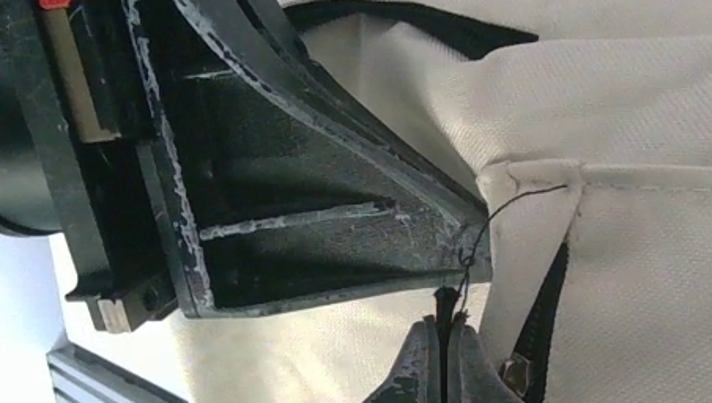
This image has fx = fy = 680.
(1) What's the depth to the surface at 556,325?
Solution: approximately 7.0 in
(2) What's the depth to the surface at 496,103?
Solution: approximately 7.8 in
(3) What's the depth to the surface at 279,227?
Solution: approximately 7.1 in
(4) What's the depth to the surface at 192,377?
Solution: approximately 11.2 in
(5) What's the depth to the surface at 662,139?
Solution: approximately 6.6 in
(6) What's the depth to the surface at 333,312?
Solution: approximately 10.0 in
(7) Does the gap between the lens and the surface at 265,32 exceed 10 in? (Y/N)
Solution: N
